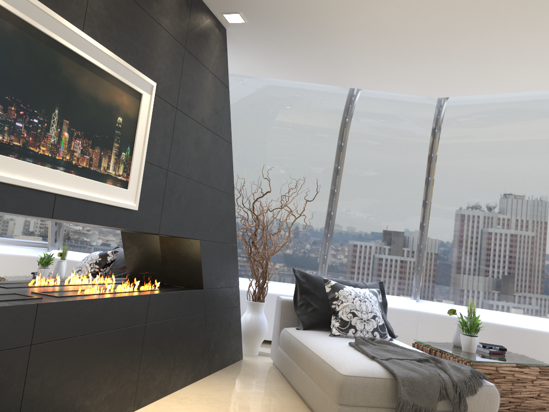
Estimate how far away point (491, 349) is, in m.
4.595
